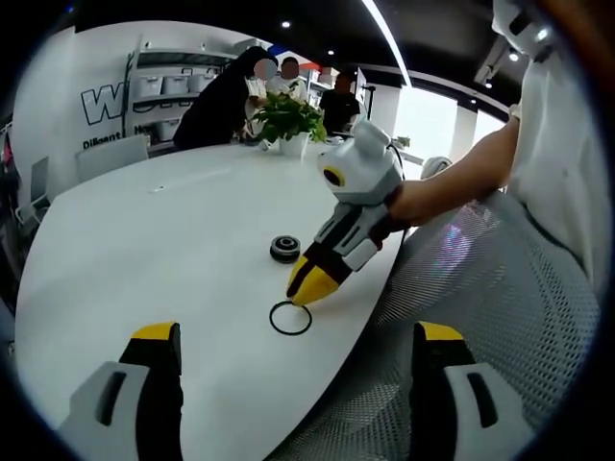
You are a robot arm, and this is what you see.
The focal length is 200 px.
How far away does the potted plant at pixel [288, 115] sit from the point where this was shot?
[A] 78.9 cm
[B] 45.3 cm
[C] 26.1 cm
[A] 78.9 cm

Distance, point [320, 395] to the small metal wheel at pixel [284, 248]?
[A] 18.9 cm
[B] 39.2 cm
[A] 18.9 cm

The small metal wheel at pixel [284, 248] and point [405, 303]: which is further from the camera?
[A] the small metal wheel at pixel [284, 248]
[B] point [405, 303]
[A] the small metal wheel at pixel [284, 248]

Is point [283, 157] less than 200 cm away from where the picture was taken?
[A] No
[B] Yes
[B] Yes

